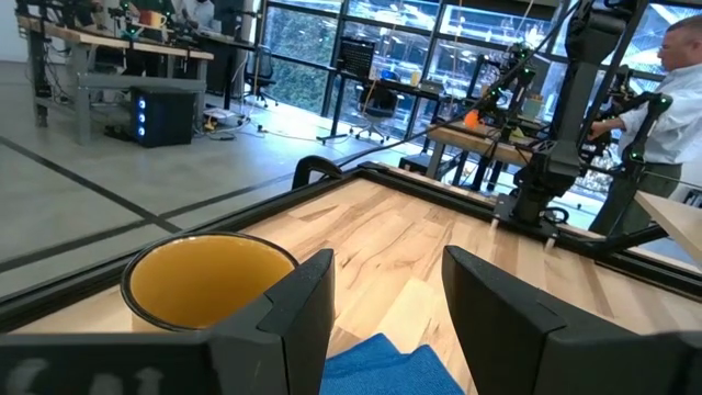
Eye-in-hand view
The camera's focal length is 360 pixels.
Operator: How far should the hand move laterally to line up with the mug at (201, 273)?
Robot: 130 mm to the left.
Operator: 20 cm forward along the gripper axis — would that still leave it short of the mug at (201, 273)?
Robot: No.
